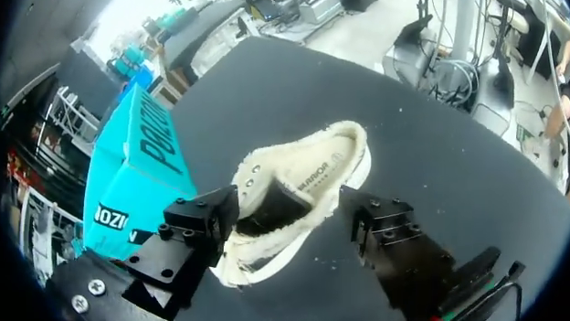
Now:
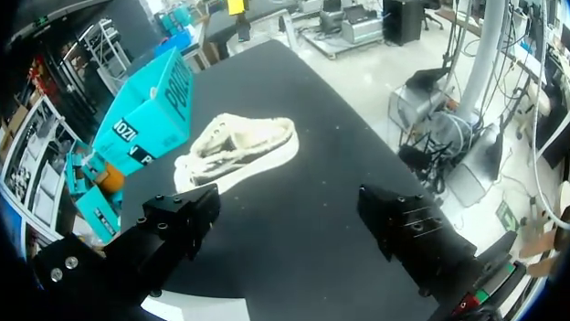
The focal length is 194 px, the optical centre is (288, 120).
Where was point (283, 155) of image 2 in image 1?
[360, 176]
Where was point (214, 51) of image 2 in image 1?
[179, 80]
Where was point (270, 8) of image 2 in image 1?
[227, 11]
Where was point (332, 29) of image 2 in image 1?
[290, 17]
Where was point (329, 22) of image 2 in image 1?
[285, 11]
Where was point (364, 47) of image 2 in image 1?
[329, 23]
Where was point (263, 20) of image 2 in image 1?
[220, 29]
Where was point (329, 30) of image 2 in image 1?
[288, 19]
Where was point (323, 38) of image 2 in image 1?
[285, 29]
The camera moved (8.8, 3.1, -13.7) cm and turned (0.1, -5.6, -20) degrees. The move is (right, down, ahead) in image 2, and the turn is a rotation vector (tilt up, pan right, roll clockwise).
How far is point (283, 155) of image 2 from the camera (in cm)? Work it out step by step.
In image 1: (360, 176)
Lens distortion: too large to triangulate
Depth ≈ 34.1 cm
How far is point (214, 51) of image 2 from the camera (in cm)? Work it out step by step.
In image 1: (179, 80)
Lens distortion: too large to triangulate
Depth ≈ 139.4 cm
